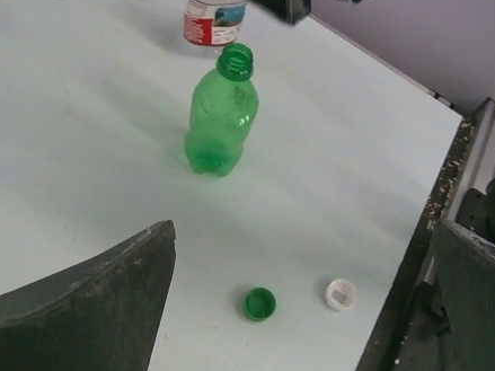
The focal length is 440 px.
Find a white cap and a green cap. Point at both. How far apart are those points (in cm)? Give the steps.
White cap: pixel (341, 294), depth ≈ 45.3 cm
Green cap: pixel (261, 301), depth ≈ 41.9 cm
Offset in the image plane ≈ 7.9 cm
Depth offset = 45.3 - 41.9 = 3.4 cm
Straight-line distance = √(offset in the image plane² + depth offset²) = √(7.9² + 3.4²) = 8.6 cm
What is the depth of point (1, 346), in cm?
6.6
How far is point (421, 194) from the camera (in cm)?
56.8
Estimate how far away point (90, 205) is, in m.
0.42
